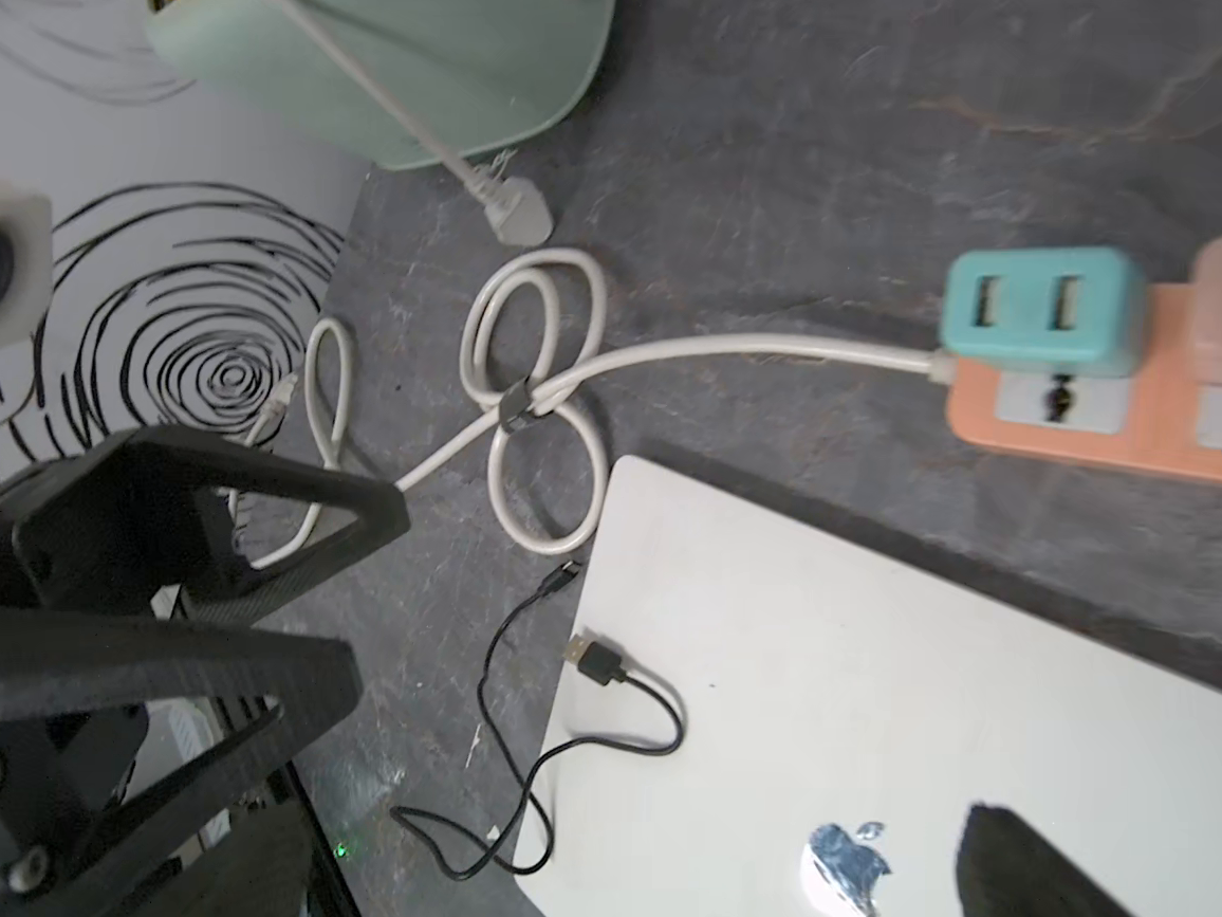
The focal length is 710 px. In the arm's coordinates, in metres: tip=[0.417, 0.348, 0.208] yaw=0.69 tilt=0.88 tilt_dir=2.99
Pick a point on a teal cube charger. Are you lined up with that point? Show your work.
Teal cube charger: pixel (1045, 311)
Spot straight below the gripper: (981, 674)
Gap right in the image ≈ 0.035 m
Gap up in the image ≈ 0.091 m
Image right, in the arm's axes = (cos(yaw), sin(yaw)) = (cos(0.69), sin(0.69)) = (0.771, 0.637)
Image up, in the arm's axes = (-sin(yaw), cos(yaw)) = (-0.637, 0.771)
Move = gap right × image right + gap up × image up = 0.035 × (0.771, 0.637) + 0.091 × (-0.637, 0.771) = (-0.031, 0.092) m
New position = tip + move = (0.417, 0.348) + (-0.031, 0.092) = (0.386, 0.440) m
Length of the move = √((-0.031)² + 0.092²) = 0.097 m
Lined up (within 0.02 m)? 0.097 ≥ 0.02, so no
